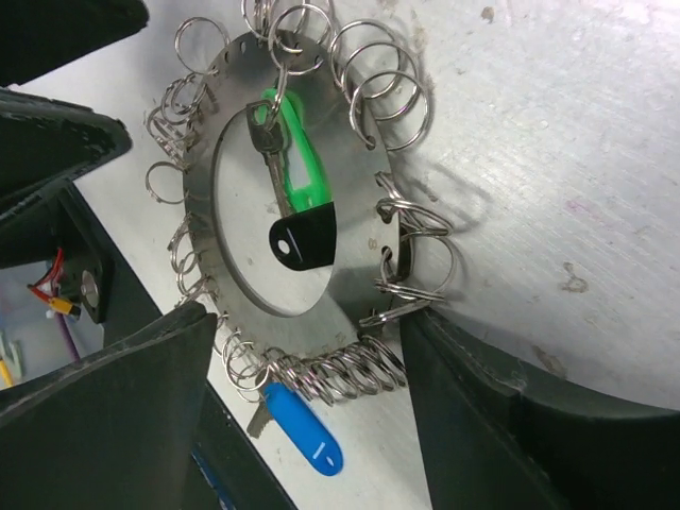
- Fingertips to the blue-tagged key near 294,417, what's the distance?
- 8.0 cm
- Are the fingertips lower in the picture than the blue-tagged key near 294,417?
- no
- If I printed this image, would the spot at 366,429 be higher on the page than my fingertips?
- no
